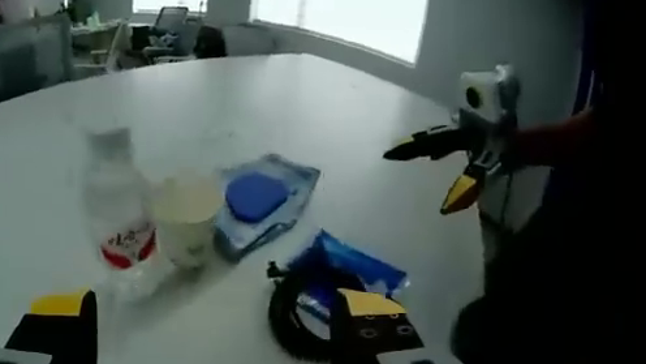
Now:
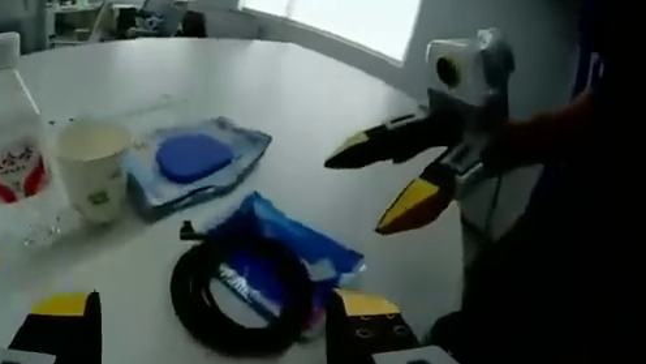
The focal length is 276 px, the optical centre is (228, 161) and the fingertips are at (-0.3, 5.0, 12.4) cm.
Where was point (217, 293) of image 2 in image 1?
[301, 318]
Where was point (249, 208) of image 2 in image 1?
[319, 245]
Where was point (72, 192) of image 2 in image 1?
[167, 245]
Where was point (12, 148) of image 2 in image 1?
[133, 225]
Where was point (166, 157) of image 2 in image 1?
[234, 199]
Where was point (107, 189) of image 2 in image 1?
[203, 241]
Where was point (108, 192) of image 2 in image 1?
[204, 243]
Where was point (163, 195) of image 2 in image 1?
[243, 238]
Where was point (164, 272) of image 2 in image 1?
[256, 306]
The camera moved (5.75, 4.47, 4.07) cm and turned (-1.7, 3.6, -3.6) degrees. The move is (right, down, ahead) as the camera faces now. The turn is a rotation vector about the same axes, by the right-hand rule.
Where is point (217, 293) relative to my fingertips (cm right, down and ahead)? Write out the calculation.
Match in image 1: (301, 318)
Lens distortion: too large to triangulate
Depth ≈ 20.8 cm
Right of the camera ≈ -0.9 cm
Down from the camera ≈ 10.7 cm
From the fingertips = (right, down, depth) - fingertips = (-0.9, 10.7, 20.8) - (-0.3, 5.0, 12.4) = (-0.6, 5.7, 8.4) cm
Would the fingertips close on that exact spot? no
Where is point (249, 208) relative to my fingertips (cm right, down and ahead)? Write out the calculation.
Match in image 1: (319, 245)
Lens distortion: too large to triangulate
Depth ≈ 24.0 cm
Right of the camera = (x - centre x) · depth / focal length = (249 - 228) · 24.0 / 276 = 1.8 cm
Down from the camera = (y - centre y) · depth / focal length = (208 - 161) · 24.0 / 276 = 4.1 cm
From the fingertips = (right, down, depth) - fingertips = (1.8, 4.1, 24.0) - (-0.3, 5.0, 12.4) = (2.1, -0.9, 11.6) cm
Would the fingertips close on that exact spot? no
